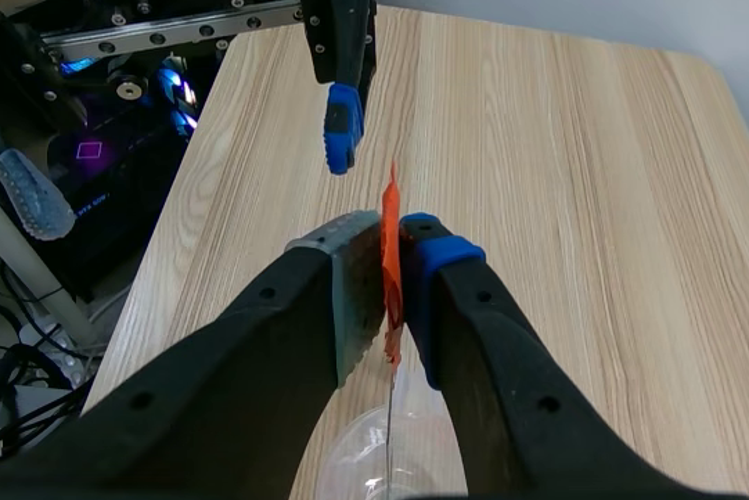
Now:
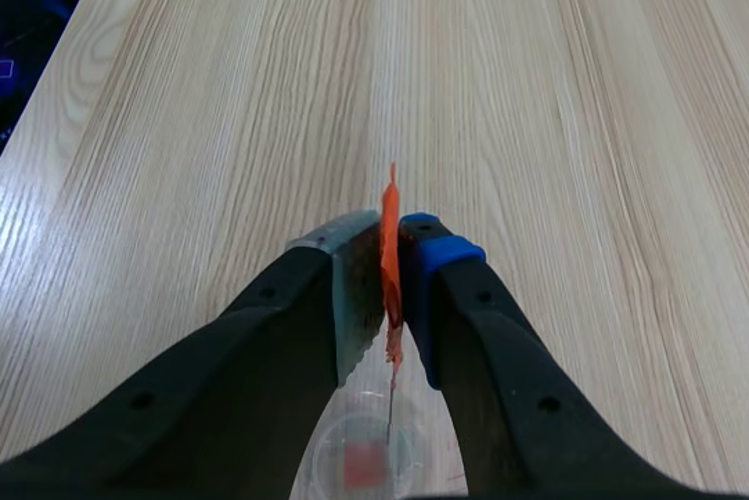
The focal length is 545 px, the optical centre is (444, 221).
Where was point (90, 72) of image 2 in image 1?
[197, 207]
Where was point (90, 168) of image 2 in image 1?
[198, 286]
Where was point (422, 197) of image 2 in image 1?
hidden
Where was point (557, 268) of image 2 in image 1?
hidden
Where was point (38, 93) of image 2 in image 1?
[160, 225]
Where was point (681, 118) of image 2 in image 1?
[663, 236]
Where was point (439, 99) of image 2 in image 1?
[461, 224]
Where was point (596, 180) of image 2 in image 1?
[585, 294]
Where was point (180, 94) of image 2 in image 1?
[262, 224]
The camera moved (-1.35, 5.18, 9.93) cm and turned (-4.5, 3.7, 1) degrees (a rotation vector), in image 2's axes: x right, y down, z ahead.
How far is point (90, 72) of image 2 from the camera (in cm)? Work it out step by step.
Same point in image 1: (197, 207)
Lens distortion: small
Corrected for the turn = (197, 207) rotated by (4.5, -3.7, -1) degrees = (151, 168)
Disparity in y = 168 − 72 = 96 px
Pixels from centre = 168 − 221 = -53 px
Depth = (focal length × move down − pixels from centre × move ahead) / disparity = (545 × 5.18 − (-53) × 9.93) / 96 = (2823.1 − (-526.29)) / 96 = 3349.39 / 96 = 34.9 cm
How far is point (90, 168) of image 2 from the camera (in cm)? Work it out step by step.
Same point in image 1: (198, 286)
Lens distortion: small
Corrected for the turn = (198, 286) rotated by (4.5, -3.7, -1) degrees = (157, 249)
Disparity in y = 249 − 168 = 81 px
Pixels from centre = 249 − 221 = 28 px
Depth = (focal length × move down − pixels from centre × move ahead) / disparity = (545 × 5.18 − 28 × 9.93) / 81 = (2823.1 − 278.04) / 81 = 2545.06 / 81 = 31.4 cm
